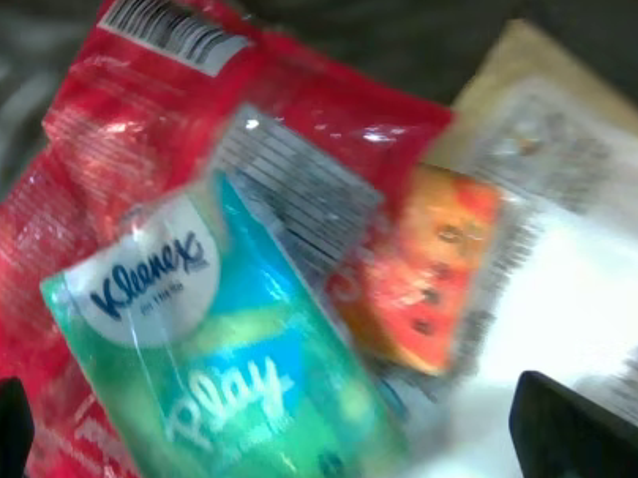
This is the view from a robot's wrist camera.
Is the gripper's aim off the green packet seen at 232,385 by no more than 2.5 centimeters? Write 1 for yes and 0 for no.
1

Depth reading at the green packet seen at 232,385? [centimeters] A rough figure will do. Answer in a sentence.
Measured from the camera, the green packet seen at 232,385 is 11 centimeters away.

